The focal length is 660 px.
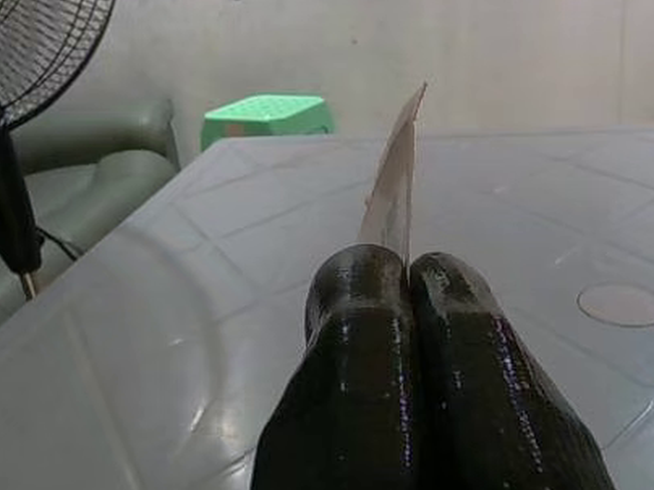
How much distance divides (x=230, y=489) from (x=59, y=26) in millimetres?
532

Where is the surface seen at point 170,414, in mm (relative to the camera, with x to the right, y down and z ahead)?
(-77, 84, 332)

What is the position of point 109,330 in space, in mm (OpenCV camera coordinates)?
(-135, 53, 416)

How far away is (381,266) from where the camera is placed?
9.4cm

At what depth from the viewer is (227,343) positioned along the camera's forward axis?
1.271 ft

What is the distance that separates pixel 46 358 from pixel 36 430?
0.230 ft

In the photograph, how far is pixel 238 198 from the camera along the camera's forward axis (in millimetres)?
615

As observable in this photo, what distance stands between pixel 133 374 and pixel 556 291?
0.829ft

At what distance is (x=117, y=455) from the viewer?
308 mm

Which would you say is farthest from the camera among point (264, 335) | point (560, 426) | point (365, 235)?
point (264, 335)

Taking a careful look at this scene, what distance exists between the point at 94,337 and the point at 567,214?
0.35 m

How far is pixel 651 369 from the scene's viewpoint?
12.62 inches

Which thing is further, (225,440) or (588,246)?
(588,246)

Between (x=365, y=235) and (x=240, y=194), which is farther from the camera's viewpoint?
(x=240, y=194)

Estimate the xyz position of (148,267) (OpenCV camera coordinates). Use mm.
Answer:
(-133, 17, 496)

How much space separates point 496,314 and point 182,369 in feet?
1.02

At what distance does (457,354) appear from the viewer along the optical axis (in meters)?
0.07

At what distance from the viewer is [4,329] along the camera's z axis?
0.43 m

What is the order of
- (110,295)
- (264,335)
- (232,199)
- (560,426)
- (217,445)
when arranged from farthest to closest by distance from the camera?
1. (232,199)
2. (110,295)
3. (264,335)
4. (217,445)
5. (560,426)

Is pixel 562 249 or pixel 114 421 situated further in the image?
pixel 562 249

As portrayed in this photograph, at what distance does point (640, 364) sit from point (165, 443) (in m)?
0.23

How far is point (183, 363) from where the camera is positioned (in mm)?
374

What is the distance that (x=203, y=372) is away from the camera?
14.25 inches
